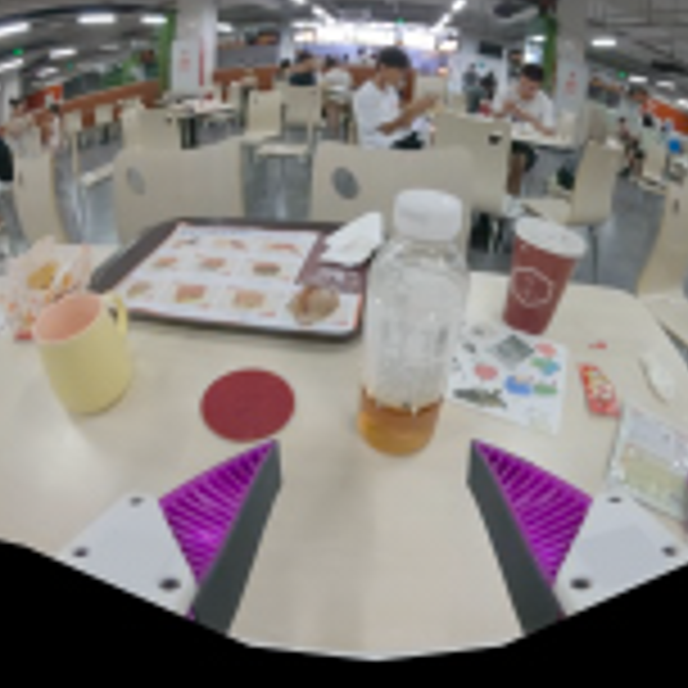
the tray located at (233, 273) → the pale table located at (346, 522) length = 14.9 inches
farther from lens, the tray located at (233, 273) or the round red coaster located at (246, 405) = the tray
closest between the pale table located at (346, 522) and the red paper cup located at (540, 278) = the pale table
